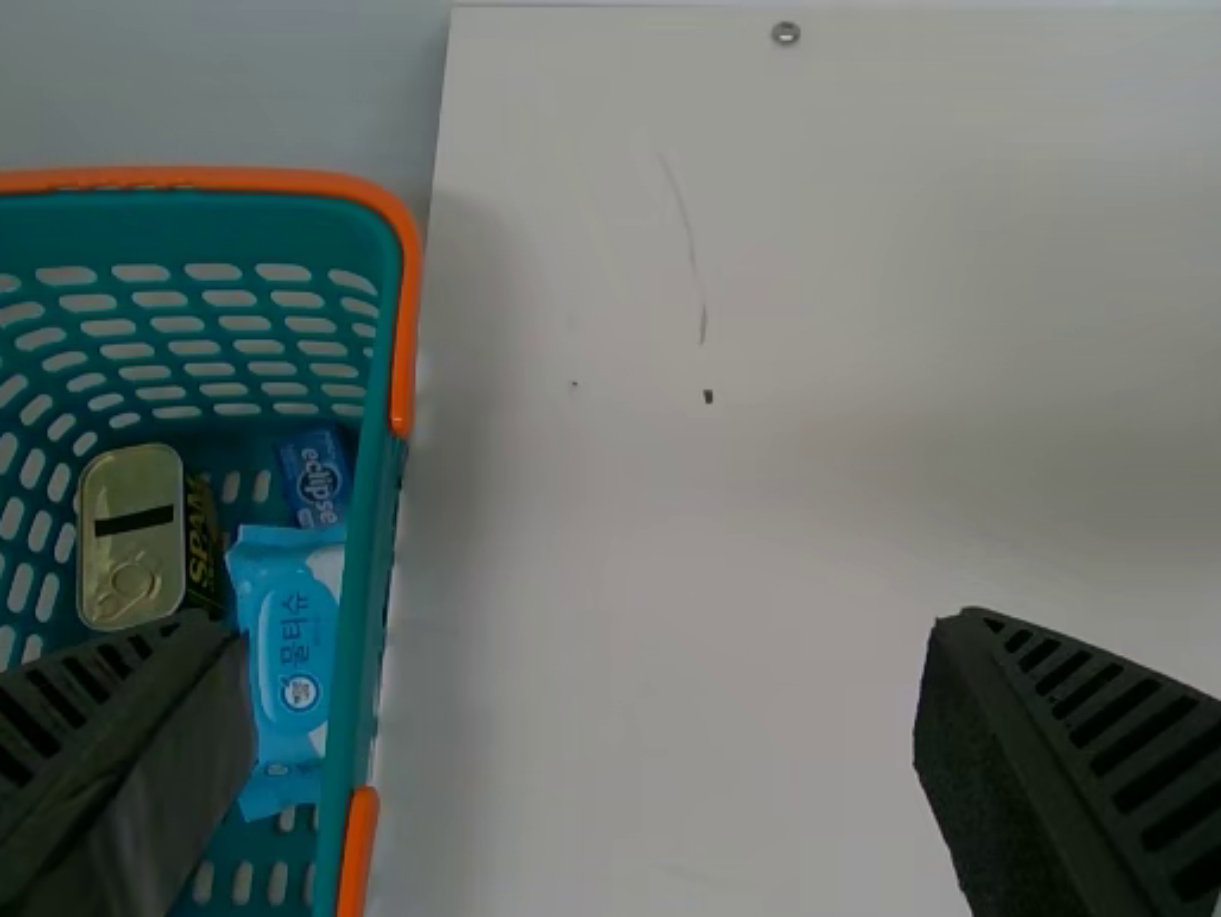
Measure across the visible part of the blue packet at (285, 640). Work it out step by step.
Real span ~ 14.1 cm
Endpoints: (285, 528), (285, 806)
Apparent span = 806 - 528 = 278 px
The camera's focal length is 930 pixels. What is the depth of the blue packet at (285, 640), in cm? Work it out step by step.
Distance from the camera = focal length * real span / apparent span = 930 * 14.1 / 278 = 47.2 cm
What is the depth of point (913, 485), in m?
0.384
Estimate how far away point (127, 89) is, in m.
0.506
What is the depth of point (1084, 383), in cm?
39.9
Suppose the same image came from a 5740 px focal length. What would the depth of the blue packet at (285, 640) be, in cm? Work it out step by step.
Distance from the camera = focal length * real span / apparent span = 5740 * 14.1 / 278 = 291.1 cm
